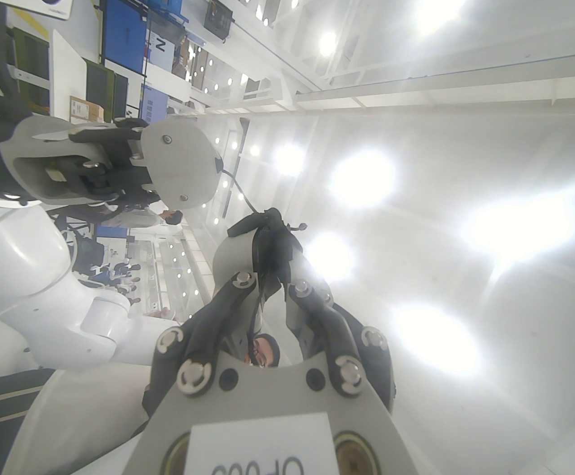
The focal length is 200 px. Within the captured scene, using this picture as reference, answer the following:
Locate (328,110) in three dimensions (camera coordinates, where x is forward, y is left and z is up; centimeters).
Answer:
(542.0, -108.4, 339.0)

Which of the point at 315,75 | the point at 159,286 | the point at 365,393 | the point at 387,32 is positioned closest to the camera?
the point at 365,393

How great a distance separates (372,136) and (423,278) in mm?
3382

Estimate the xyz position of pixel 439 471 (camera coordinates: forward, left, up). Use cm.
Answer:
(362.6, -257.9, -398.4)

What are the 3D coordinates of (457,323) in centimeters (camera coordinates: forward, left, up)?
(398.2, -316.2, -159.7)

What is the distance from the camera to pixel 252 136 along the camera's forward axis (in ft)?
21.81

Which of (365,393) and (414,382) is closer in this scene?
(365,393)

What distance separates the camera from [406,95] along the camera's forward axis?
4.21 m

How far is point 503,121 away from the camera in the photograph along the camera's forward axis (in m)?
3.64

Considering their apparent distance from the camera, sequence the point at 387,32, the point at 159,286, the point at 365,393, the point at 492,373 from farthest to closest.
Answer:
the point at 159,286, the point at 387,32, the point at 492,373, the point at 365,393

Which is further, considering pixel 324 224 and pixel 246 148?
pixel 246 148

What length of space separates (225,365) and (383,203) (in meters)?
5.21

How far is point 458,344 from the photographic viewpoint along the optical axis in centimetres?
392.5

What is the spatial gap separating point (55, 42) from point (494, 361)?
6.33 metres

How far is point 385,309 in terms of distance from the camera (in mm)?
4571

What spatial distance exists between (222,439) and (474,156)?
536.9 centimetres

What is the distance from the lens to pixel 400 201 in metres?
4.54

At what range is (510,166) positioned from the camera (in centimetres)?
363.1

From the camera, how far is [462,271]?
3.99 m

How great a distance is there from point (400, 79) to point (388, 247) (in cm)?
343.4

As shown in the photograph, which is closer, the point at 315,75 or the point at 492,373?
the point at 492,373

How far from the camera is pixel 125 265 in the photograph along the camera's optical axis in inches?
189.93

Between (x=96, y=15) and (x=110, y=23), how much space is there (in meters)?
0.22
